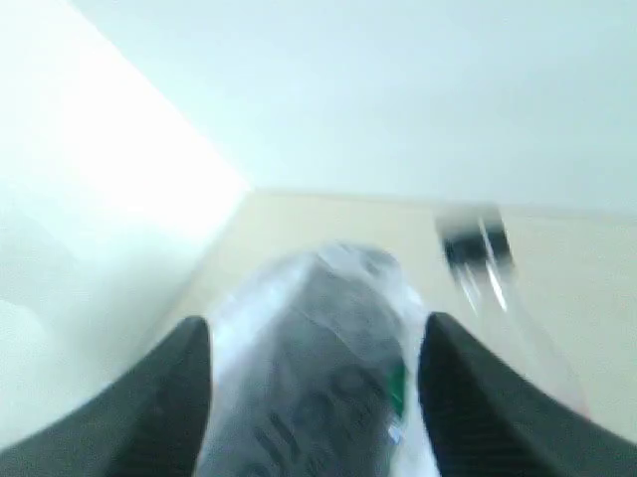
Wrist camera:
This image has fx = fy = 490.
The horizontal and vertical correction to target the wastebasket at pixel (318, 378) is 0.5 cm to the right and 21.0 cm down.
Ignoring sideways offset, the wastebasket at pixel (318, 378) is ahead of the fingertips along the gripper's pointing direction by 25.4 cm.
